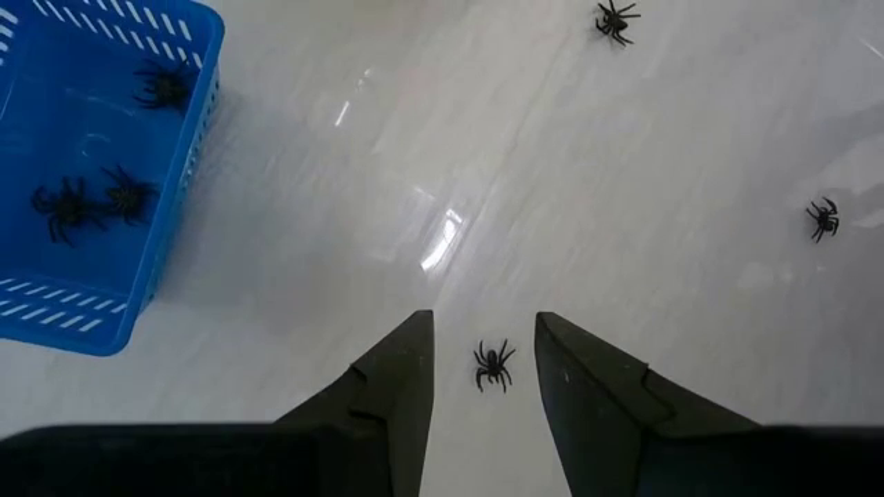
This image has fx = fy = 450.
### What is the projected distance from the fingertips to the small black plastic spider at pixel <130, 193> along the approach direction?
About 12.8 cm, forward only.

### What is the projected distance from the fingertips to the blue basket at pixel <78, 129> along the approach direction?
About 13.4 cm, forward only.

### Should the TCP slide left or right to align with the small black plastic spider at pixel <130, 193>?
I'm going with left.

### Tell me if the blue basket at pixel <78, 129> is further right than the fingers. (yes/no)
no

